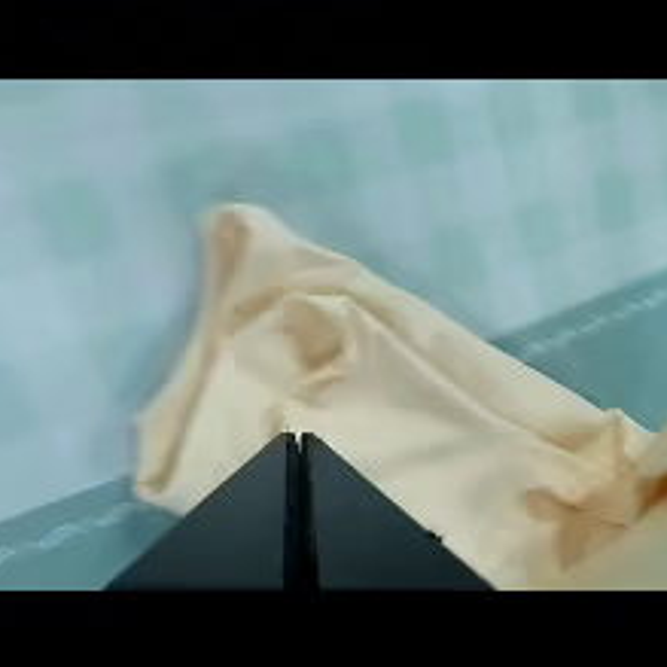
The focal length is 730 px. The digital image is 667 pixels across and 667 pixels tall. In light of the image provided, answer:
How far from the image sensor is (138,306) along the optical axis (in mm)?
386

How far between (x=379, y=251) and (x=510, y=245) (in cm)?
10.4

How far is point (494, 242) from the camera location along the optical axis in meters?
0.495

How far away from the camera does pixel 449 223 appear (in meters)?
0.476

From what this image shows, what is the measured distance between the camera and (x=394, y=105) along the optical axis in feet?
1.462

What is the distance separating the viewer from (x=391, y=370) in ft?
1.477

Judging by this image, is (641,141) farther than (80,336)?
Yes

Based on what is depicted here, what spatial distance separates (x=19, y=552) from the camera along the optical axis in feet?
1.223

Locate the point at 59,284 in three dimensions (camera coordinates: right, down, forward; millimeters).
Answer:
(-138, -25, 365)

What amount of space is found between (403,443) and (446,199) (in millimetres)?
158

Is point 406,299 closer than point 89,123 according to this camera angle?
No

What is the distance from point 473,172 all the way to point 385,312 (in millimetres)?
113

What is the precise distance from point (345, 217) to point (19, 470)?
0.229 meters

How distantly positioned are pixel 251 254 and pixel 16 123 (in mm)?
136

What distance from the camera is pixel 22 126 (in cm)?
34.6

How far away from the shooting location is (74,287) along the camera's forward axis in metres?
0.369

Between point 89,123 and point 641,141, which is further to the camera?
point 641,141

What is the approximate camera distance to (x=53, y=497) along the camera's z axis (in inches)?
14.86

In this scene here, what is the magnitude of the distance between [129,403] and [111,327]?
0.140 feet

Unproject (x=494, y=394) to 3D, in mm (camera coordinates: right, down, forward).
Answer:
(104, 39, 476)

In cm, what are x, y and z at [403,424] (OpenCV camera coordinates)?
(4.4, 5.7, 46.0)
